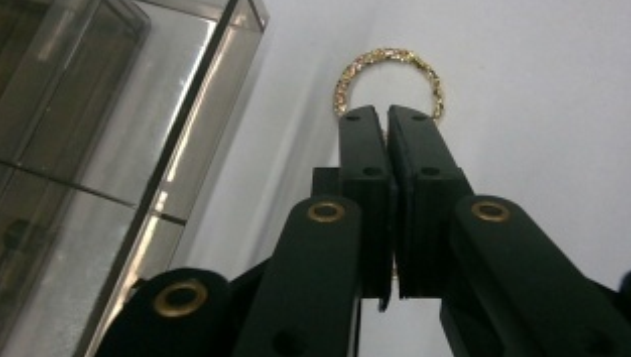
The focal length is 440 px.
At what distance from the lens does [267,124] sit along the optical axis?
0.19 m

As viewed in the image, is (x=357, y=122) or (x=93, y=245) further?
(x=93, y=245)

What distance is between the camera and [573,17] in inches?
6.70

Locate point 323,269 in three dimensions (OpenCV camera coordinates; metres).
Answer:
(0.001, 0.013, 0.065)

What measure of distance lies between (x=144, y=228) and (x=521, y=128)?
13.6cm

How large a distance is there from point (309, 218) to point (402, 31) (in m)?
0.13

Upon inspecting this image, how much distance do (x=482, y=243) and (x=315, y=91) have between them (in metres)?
0.13

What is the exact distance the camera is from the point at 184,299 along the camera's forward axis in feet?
0.21

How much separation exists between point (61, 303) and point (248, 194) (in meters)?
0.09

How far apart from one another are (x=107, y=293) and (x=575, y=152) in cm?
16.1

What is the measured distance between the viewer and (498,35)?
175mm

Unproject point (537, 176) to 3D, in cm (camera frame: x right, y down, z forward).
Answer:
(8.3, -0.1, 15.8)

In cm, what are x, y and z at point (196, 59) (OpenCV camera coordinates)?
(-5.3, -5.4, 20.1)

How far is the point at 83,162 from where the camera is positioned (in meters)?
0.19

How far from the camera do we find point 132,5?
0.20 meters

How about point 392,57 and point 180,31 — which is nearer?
point 392,57

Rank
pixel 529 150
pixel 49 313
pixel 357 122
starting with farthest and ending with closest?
pixel 49 313 > pixel 529 150 > pixel 357 122

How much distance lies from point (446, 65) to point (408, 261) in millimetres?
118

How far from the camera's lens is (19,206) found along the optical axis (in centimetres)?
17.1

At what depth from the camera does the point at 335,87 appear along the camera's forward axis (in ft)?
0.60

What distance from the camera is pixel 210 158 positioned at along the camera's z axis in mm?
183

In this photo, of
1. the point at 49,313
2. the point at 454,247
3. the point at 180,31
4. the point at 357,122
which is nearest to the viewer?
the point at 454,247

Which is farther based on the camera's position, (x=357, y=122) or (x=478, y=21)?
(x=478, y=21)
